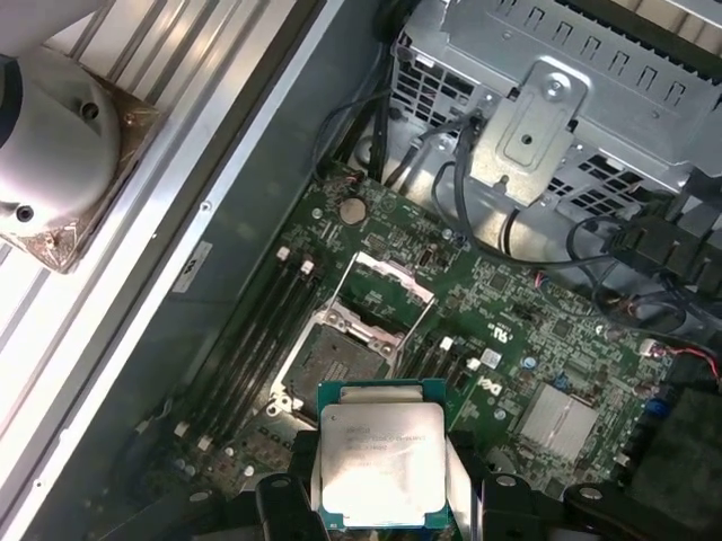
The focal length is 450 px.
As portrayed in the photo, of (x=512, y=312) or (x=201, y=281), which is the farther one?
(x=512, y=312)

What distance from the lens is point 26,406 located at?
0.36 metres

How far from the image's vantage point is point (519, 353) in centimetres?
33.5

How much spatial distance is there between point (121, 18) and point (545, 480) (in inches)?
20.16

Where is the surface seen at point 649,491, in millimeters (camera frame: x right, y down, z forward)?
(188, 140, 285)

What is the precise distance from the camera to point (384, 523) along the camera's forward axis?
0.15 metres

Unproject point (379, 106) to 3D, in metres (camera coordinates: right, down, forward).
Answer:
(0.017, -0.134, 0.354)

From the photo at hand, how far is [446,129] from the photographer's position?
13.31 inches

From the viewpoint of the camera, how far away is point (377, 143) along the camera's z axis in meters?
0.36

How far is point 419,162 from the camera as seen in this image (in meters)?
0.36

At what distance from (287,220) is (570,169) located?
206 millimetres

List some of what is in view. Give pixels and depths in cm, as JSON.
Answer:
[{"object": "green motherboard", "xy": [530, 339], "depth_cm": 33.6}, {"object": "cpu cover", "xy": [389, 291], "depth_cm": 34.0}]

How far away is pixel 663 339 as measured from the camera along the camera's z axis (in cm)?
33.4

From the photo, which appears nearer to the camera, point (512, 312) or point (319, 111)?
point (319, 111)

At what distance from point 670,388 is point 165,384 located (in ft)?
1.17

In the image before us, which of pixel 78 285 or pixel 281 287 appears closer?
pixel 281 287

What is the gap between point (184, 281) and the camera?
9.20 inches

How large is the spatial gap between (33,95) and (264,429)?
27.9 cm
